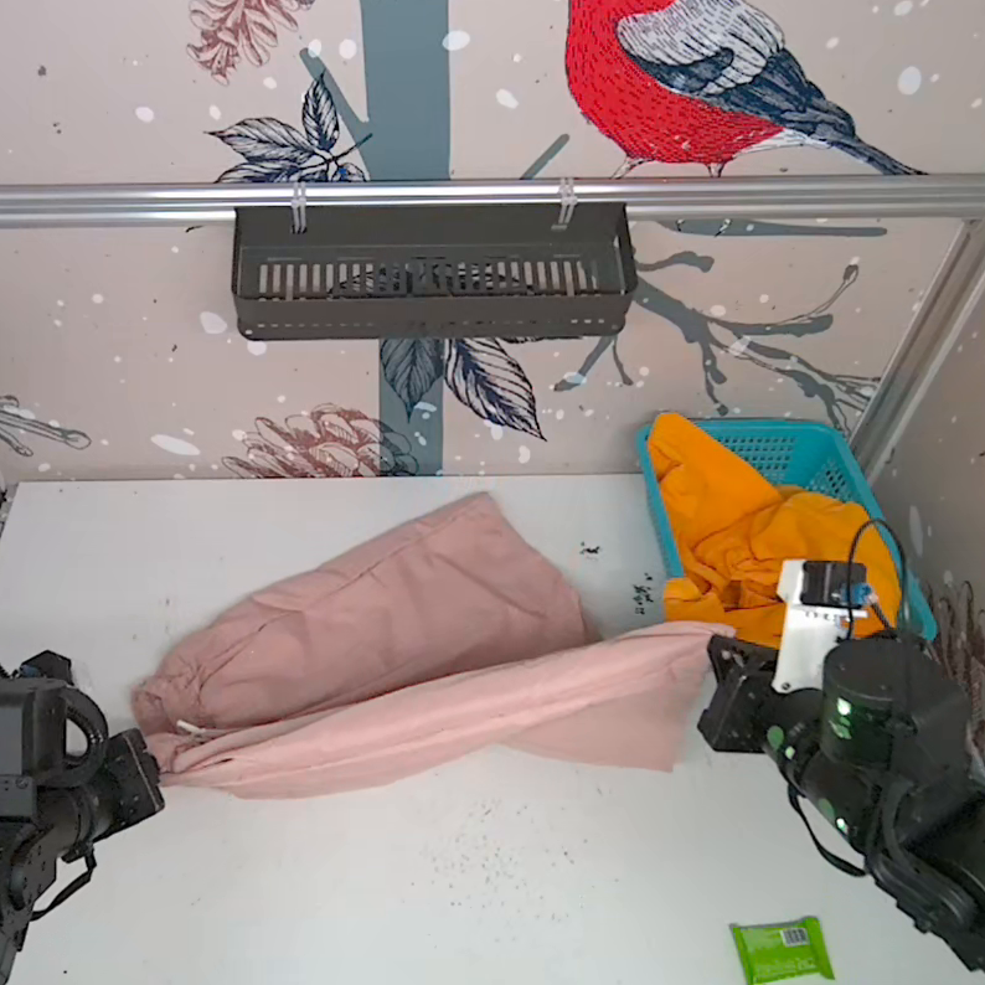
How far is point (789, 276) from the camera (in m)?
1.035
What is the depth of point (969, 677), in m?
1.022
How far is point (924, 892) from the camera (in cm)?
47.7
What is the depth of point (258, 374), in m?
1.133
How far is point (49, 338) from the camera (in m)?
1.082
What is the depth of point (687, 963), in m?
0.833
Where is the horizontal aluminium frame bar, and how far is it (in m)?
(278, 205), 0.914 m
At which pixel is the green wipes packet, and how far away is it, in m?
(795, 948), 0.833 m
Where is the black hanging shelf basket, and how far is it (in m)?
(562, 267), 0.956 m
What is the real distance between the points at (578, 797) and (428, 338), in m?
0.568
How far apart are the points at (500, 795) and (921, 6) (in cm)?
84.8
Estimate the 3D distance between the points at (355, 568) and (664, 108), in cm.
60.0
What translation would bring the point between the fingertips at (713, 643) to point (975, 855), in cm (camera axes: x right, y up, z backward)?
4.5, -8.9, 24.1
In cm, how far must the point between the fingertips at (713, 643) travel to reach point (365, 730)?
28.5
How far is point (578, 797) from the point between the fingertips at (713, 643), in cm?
30.7
